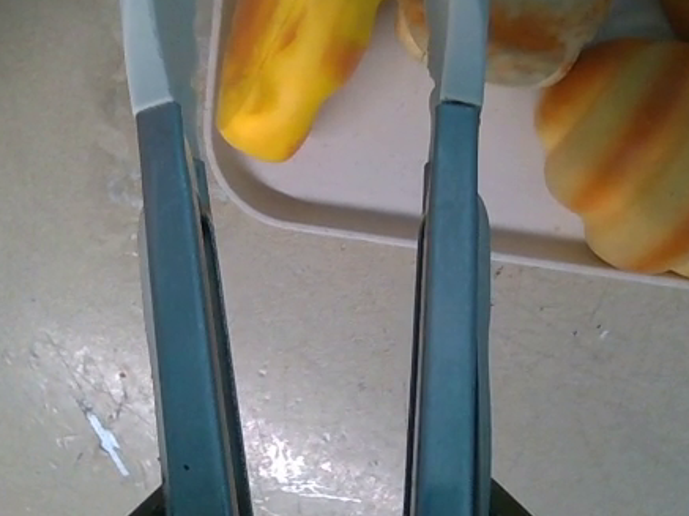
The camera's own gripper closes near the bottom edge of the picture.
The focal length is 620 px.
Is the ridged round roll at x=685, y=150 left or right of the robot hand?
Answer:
right
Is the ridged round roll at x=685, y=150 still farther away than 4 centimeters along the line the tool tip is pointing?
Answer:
yep
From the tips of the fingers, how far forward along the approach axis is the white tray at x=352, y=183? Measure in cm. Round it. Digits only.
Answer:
15
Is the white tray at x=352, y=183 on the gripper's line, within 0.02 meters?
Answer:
yep
